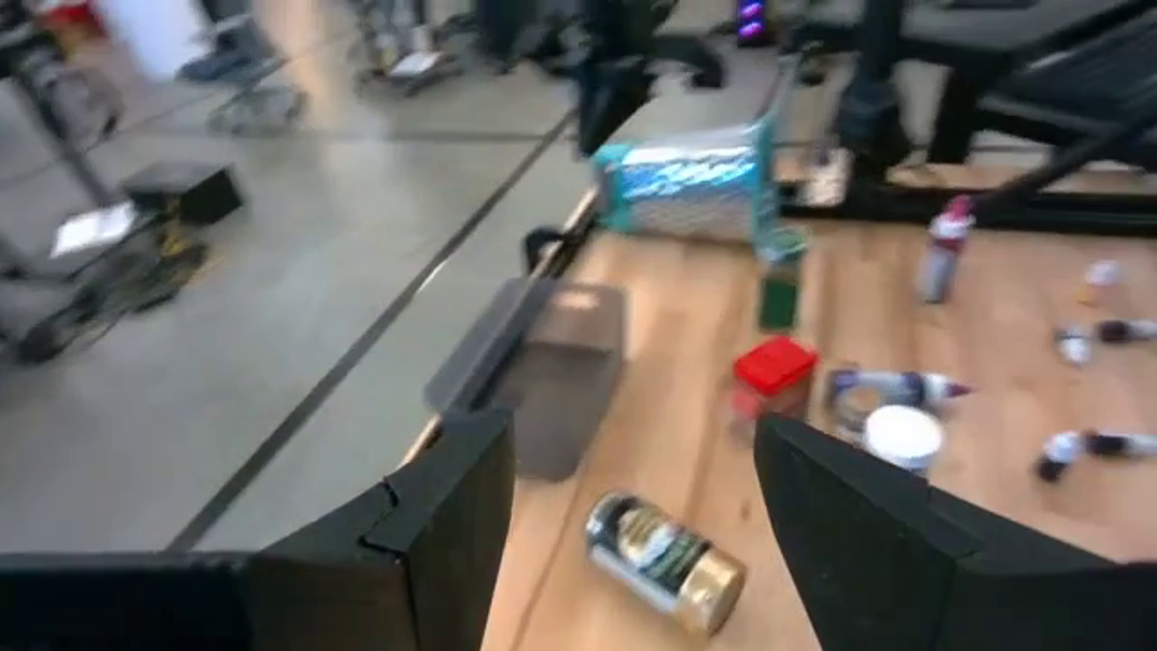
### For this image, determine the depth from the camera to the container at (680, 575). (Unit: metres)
0.367 metres

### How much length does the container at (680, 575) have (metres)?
0.110 metres

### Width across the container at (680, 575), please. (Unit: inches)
2.2 inches

